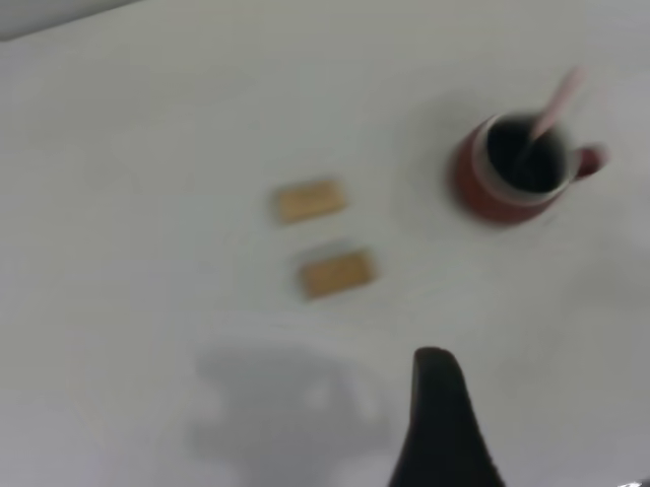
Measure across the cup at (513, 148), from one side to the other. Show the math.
Actual size ≈ 8.7 cm
Edge pixels: (491, 118), (553, 201)
Size in pixels = √((553 - 491)² + (201 - 118)²) = 104 px
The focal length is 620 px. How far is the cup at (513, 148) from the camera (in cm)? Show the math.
Distance = focal length × actual size / size in pixels = 620 × 8.7 / 104 = 51.9 cm
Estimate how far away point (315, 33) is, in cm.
61.6
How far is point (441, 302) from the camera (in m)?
0.569
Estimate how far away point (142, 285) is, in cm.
56.0
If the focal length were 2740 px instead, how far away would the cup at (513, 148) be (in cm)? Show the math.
Distance = focal length × actual size / size in pixels = 2740 × 8.7 / 104 = 229.2 cm
